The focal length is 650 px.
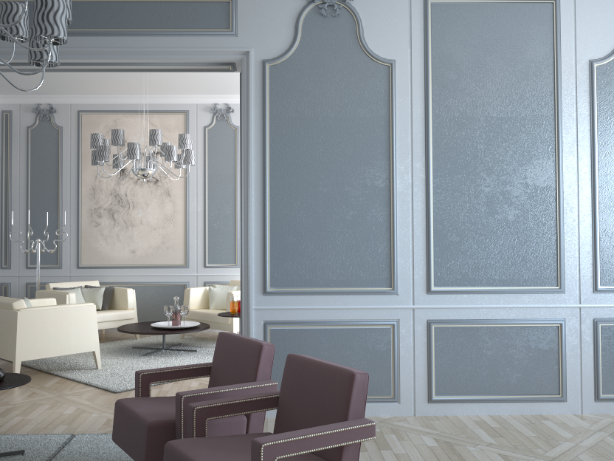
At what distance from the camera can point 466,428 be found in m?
3.79

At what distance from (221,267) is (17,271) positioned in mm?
2354

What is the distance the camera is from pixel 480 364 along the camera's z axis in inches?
160

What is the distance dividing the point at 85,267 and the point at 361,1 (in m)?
4.87

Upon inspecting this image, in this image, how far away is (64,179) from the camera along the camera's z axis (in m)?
7.50

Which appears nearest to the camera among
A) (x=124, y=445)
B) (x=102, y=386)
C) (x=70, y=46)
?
(x=124, y=445)

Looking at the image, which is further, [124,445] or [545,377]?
[545,377]

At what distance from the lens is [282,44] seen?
4013 mm

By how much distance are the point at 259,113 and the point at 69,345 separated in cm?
258

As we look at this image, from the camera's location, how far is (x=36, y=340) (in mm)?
4977

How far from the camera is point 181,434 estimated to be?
2594mm

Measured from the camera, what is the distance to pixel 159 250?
7557mm

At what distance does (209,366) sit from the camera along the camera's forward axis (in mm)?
3216

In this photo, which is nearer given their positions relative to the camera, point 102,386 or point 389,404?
point 389,404

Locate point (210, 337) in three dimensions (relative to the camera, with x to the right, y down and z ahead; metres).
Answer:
(-1.06, 1.17, 7.17)

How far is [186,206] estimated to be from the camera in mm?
7569

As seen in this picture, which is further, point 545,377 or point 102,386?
point 102,386

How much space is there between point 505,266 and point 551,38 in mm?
1446

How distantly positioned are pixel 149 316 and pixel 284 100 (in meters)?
4.31

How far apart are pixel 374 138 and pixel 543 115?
3.48 feet

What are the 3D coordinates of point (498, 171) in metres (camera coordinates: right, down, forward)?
(1.18, -0.37, 4.08)

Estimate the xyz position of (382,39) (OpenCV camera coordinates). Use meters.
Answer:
(0.47, -1.18, 4.05)

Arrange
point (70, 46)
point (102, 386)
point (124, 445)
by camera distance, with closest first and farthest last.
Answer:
1. point (124, 445)
2. point (70, 46)
3. point (102, 386)
